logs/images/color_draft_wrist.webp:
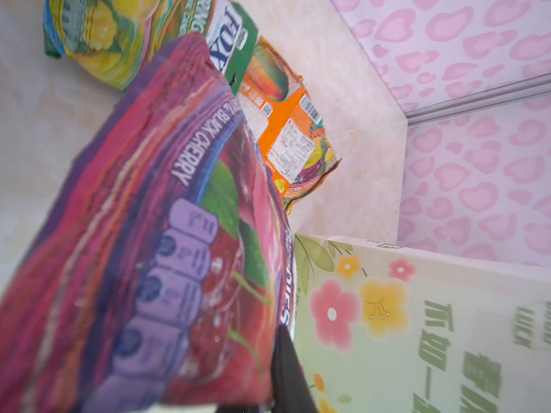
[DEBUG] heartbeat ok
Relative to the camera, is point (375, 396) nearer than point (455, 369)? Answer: no
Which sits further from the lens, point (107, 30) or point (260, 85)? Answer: point (260, 85)
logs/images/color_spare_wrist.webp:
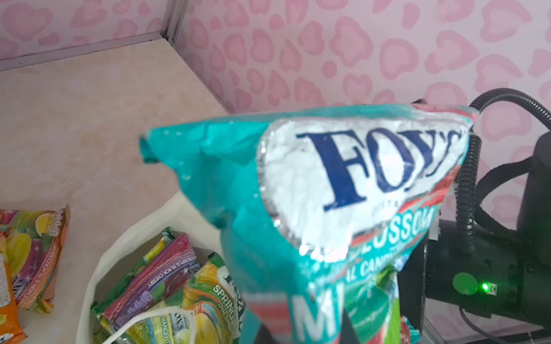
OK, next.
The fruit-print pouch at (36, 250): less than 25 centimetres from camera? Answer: no
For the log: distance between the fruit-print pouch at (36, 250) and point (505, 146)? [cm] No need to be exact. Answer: 71 centimetres
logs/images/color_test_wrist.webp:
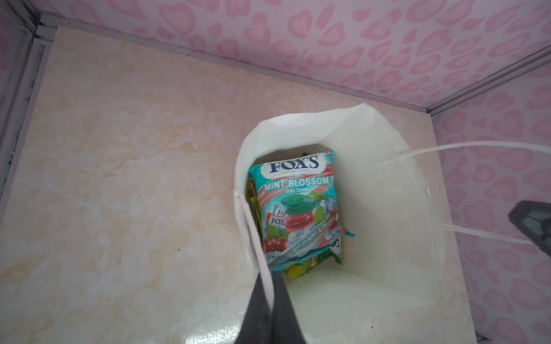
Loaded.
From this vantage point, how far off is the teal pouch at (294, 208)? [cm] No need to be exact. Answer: 25 centimetres
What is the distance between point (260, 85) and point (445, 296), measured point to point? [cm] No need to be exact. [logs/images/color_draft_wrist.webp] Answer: 25 centimetres
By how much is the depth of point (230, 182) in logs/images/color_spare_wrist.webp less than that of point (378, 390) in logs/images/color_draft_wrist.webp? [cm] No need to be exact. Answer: 14 centimetres
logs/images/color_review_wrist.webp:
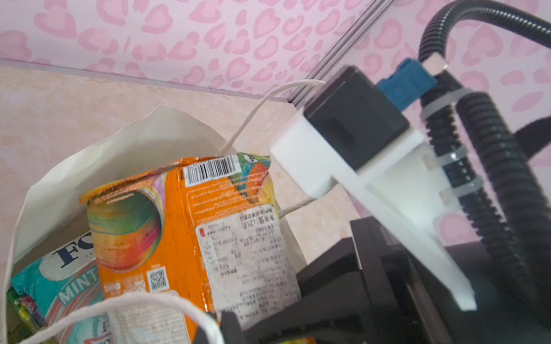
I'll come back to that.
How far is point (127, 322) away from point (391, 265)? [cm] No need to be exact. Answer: 14 centimetres
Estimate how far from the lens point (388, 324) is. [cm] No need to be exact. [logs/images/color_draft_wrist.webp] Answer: 21 centimetres
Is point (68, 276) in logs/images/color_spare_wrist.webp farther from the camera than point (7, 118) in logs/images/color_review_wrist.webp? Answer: yes
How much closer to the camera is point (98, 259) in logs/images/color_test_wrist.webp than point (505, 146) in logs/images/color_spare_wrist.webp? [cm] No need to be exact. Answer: 15 centimetres
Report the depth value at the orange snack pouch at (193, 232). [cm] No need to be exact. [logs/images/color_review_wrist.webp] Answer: 17 centimetres
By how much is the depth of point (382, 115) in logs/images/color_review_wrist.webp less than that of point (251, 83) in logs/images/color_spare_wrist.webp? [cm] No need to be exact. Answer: 64 centimetres
